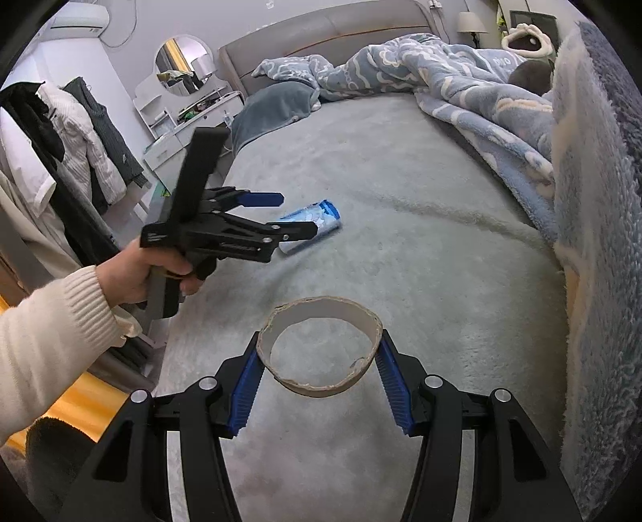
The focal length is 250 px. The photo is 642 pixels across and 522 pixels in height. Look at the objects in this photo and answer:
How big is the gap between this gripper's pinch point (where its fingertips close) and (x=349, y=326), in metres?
0.060

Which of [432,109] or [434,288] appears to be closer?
[434,288]

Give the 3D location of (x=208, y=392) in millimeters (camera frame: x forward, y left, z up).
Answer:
(67, 37, -40)

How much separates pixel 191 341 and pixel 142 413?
211 mm

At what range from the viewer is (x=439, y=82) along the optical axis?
341mm

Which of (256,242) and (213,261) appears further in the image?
(213,261)

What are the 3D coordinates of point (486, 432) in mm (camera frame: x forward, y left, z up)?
(51, -52, -50)

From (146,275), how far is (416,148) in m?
0.410

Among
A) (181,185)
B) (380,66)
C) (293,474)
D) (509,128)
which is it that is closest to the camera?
(293,474)

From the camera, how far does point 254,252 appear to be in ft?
0.620

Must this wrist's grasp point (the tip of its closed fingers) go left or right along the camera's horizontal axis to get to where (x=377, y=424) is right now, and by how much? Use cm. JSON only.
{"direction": "right", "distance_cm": 3.4}

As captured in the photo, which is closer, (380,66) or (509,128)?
(509,128)

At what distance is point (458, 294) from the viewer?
0.544 ft

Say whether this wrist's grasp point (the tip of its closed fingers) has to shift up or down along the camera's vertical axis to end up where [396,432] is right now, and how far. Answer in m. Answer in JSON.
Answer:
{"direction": "down", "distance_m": 0.062}

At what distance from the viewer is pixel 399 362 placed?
3.36 inches

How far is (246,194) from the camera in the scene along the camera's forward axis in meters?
0.280

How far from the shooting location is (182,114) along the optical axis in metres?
1.323

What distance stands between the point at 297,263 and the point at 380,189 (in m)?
0.142

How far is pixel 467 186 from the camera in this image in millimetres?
241

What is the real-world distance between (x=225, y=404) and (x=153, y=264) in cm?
18.5

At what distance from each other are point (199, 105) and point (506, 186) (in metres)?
1.809

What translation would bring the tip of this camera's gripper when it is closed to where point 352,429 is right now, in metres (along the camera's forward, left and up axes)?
(0.003, -0.019, -0.064)

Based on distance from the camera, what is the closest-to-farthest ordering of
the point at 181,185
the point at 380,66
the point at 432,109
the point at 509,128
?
the point at 181,185, the point at 509,128, the point at 432,109, the point at 380,66

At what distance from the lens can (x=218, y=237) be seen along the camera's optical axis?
18.1 cm

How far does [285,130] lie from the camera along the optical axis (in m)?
0.734

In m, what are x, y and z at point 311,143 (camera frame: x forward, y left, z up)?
(0.513, 0.020, 0.290)

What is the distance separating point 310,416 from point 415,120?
55.2 cm
